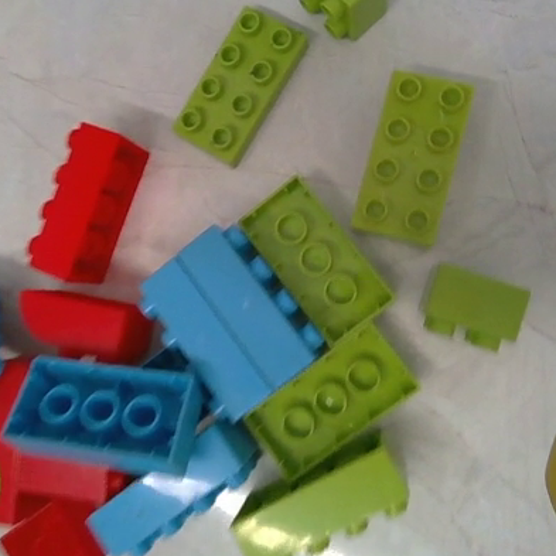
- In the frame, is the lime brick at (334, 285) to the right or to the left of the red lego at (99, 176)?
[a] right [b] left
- a
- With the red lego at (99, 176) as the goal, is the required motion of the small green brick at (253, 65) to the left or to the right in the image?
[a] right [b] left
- b
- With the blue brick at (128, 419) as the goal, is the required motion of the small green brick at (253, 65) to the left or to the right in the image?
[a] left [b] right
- a
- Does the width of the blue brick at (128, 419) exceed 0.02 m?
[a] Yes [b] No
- a
